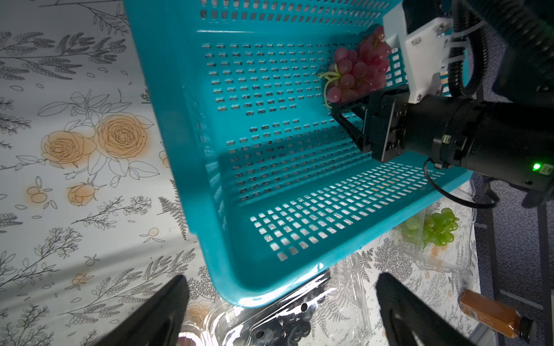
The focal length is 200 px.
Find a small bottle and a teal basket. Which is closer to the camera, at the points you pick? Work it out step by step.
Small bottle: at (487, 310), depth ≈ 42.0 cm
Teal basket: at (287, 198), depth ≈ 23.3 cm
Compare the depths: 23.3 < 42.0
Closer to the camera: teal basket
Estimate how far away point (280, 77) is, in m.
0.247
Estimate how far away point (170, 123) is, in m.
0.107
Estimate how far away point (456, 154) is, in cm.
16.3
